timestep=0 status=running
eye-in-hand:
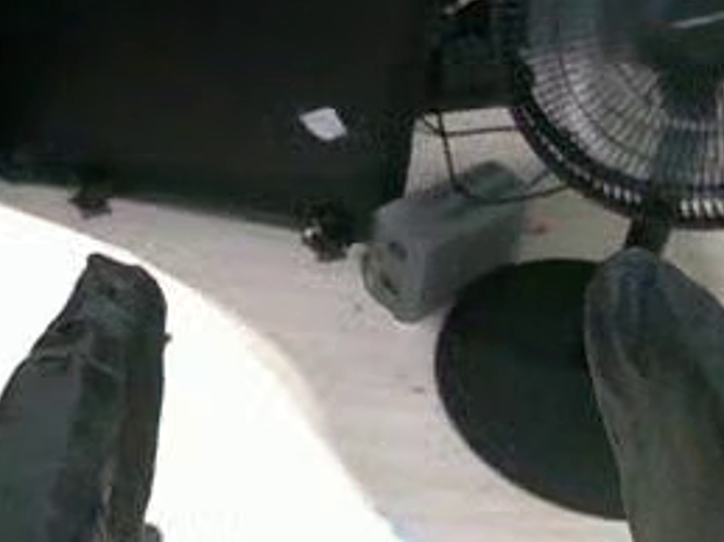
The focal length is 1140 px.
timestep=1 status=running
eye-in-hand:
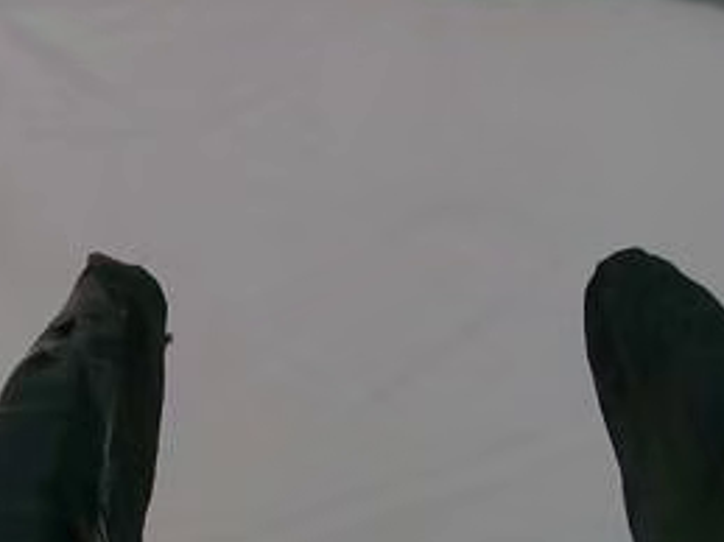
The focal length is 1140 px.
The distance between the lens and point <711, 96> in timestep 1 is 13.1 inches.
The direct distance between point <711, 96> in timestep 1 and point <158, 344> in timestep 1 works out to 10.4 inches.
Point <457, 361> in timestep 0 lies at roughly 46.5 inches from the camera.
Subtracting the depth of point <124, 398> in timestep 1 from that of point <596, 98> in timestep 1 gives 10.0 inches.
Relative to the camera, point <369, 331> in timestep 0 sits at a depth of 48.0 inches.
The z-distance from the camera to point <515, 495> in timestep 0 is 43.1 inches.
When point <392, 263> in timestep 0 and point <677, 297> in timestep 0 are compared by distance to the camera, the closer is point <677, 297> in timestep 0.
